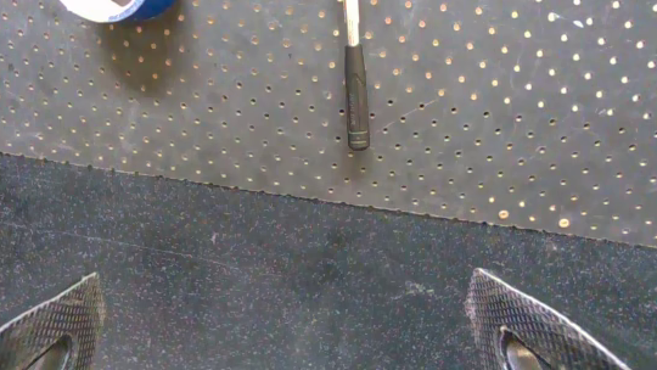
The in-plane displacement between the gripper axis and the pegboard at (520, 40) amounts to 0.17 m right and 0.01 m up.
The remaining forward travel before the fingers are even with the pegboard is 0.23 m.
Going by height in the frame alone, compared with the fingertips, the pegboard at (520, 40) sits higher.
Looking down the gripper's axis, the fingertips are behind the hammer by 0.24 m.
